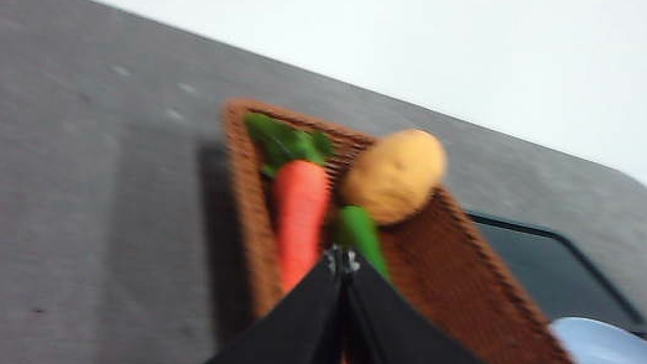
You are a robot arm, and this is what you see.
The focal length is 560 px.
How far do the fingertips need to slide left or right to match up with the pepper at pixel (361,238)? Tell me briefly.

Around 0.013 m right.

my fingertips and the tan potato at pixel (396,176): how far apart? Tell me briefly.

Approximately 0.306 m.

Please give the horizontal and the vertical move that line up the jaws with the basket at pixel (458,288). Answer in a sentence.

That's 0.081 m right and 0.157 m down.

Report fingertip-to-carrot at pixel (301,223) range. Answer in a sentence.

The fingertips are 0.232 m from the carrot at pixel (301,223).

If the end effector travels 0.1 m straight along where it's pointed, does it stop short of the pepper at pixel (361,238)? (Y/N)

Y

